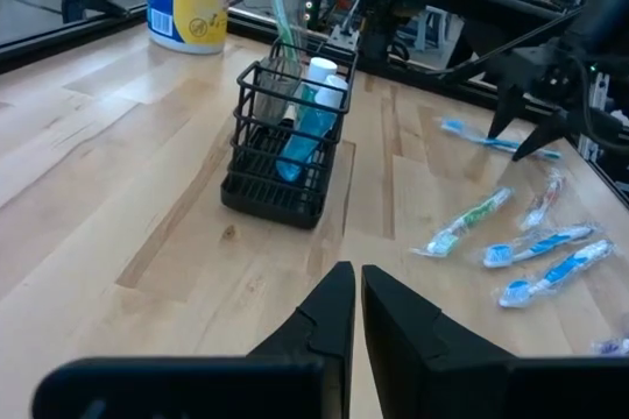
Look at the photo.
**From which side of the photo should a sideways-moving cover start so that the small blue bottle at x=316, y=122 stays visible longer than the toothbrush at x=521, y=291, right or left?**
Right.

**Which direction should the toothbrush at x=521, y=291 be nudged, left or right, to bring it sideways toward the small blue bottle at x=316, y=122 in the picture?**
Left.

